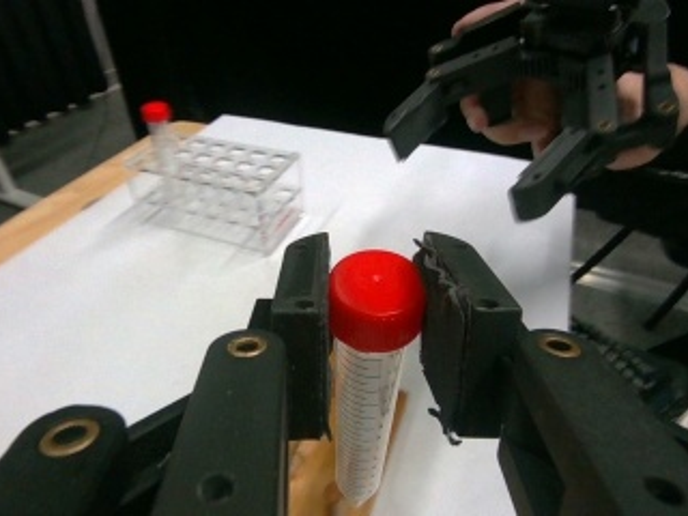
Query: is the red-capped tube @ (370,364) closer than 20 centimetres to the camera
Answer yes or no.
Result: yes
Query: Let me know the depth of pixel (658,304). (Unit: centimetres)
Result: 129 centimetres
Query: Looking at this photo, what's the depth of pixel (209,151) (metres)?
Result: 0.46 metres
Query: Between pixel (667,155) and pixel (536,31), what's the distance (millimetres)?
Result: 136 millimetres
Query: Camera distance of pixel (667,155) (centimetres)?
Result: 31 centimetres
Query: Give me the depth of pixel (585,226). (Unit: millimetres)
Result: 1498 millimetres
